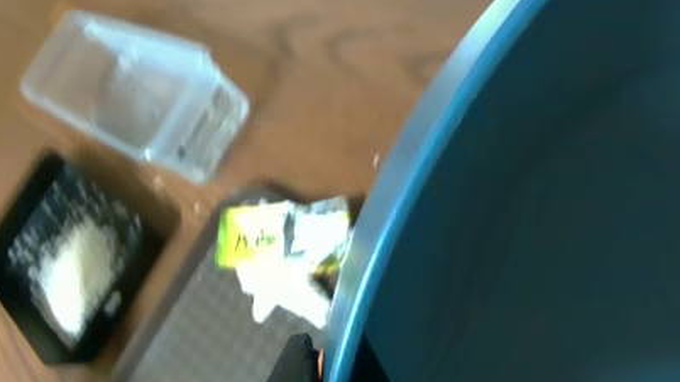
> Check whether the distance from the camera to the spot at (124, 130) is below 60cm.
no
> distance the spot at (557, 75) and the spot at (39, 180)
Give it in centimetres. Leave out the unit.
76.4
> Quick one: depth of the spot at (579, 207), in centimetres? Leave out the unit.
12.3
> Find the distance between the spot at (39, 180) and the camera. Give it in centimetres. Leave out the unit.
72.4
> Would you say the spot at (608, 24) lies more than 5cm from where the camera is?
yes
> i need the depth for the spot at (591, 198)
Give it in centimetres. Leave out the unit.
12.4
